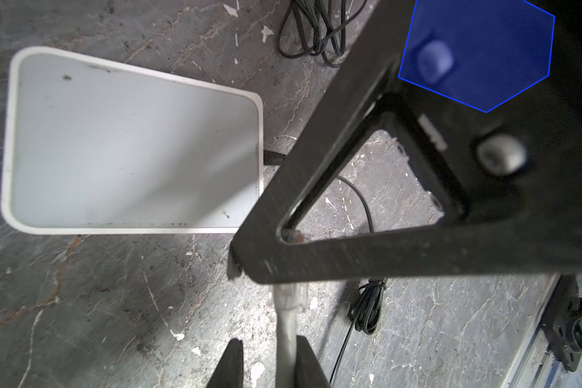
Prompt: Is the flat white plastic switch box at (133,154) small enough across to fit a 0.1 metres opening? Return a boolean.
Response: True

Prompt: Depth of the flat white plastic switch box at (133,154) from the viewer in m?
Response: 0.109 metres

